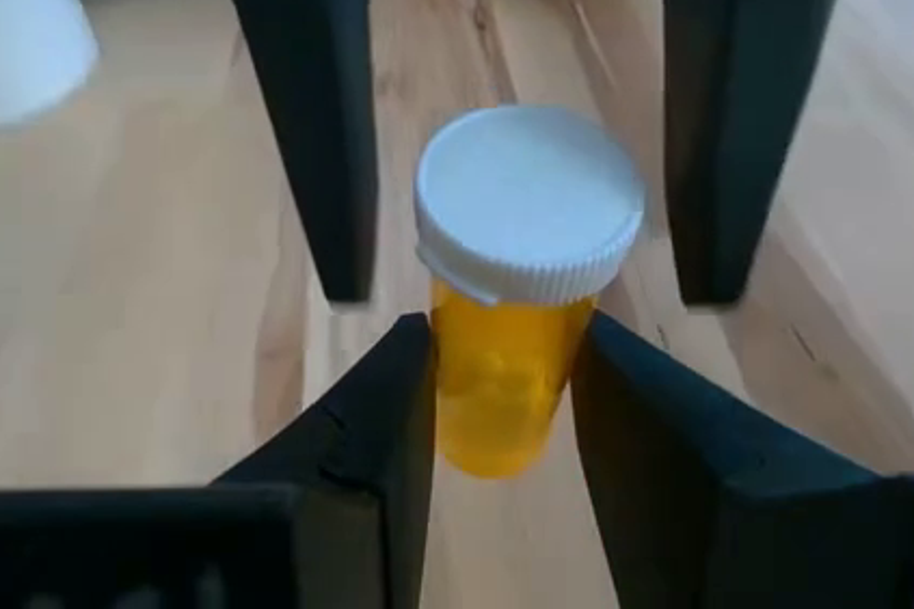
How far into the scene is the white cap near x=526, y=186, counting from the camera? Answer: The depth of the white cap near x=526, y=186 is 7.9 centimetres.
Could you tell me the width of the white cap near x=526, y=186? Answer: The white cap near x=526, y=186 is approximately 2.5 centimetres in width.
